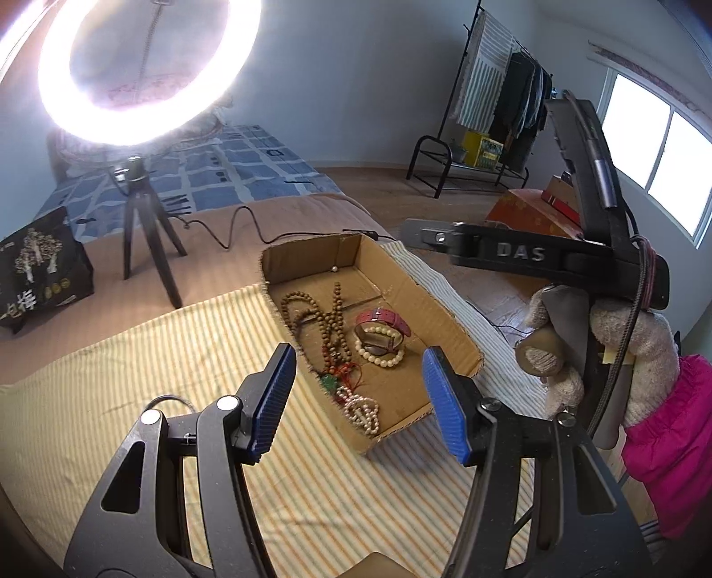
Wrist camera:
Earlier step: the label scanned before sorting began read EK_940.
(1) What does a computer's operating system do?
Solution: It manages the computer's hardware and lets other programs run on it.
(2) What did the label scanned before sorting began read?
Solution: EK_940
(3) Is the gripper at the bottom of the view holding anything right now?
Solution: No, its jaws are open and nothing is held between them.
(4) Which of the point at (x=140, y=298) and the striped cloth at pixel (x=134, y=378) is at the front, depth-wise? Return JSON.
Solution: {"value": "striped cloth at pixel (x=134, y=378)"}
(5) What distance is there between the point at (x=383, y=466) and the striped cloth at pixel (x=134, y=378) in cm? Return JSON.
Solution: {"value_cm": 28.1}
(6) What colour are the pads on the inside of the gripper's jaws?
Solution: The pads are blue.
(7) Next, the distance between the point at (x=529, y=205) and the point at (x=322, y=196). Measure in cm. Return JSON.
Solution: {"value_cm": 128.0}
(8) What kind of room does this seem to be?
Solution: It looks like a bedroom, with a bed at the back and clothes hanging on a rack.
